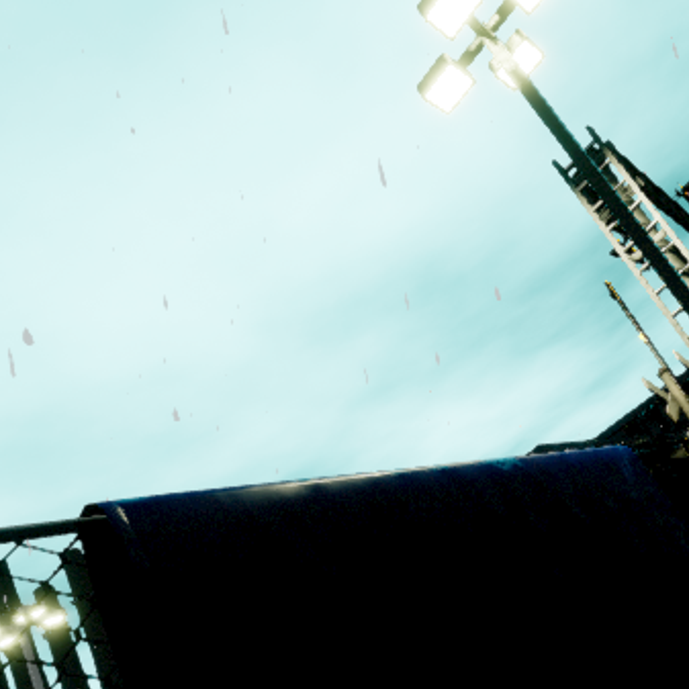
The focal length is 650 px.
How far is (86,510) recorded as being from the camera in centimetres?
195

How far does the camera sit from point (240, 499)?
7.03ft

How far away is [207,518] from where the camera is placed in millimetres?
2012

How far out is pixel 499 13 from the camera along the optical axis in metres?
10.0

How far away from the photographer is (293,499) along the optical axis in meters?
2.27

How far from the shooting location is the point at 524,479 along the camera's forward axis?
130 inches

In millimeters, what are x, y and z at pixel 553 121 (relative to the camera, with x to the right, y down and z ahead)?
(2905, -2962, 9176)

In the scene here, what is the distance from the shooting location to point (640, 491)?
13.7ft

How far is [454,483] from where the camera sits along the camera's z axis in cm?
291

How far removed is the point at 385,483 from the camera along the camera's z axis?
2625mm
